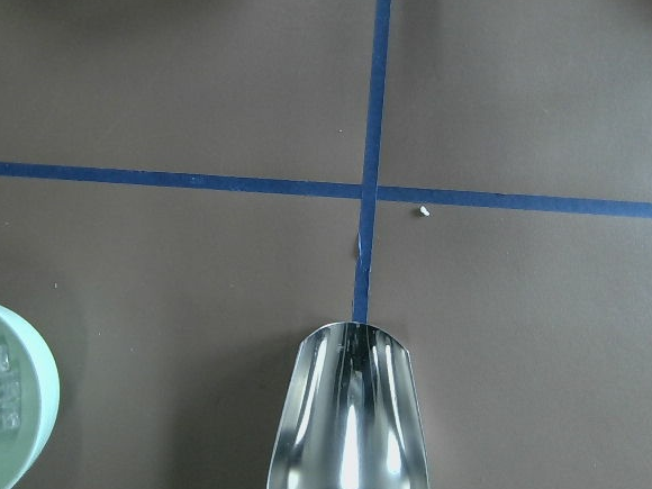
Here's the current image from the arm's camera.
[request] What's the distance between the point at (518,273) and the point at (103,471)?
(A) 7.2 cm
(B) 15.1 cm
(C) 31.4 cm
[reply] C
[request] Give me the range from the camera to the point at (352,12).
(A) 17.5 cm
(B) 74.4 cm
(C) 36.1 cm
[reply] C
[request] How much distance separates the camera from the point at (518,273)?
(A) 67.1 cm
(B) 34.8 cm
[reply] B
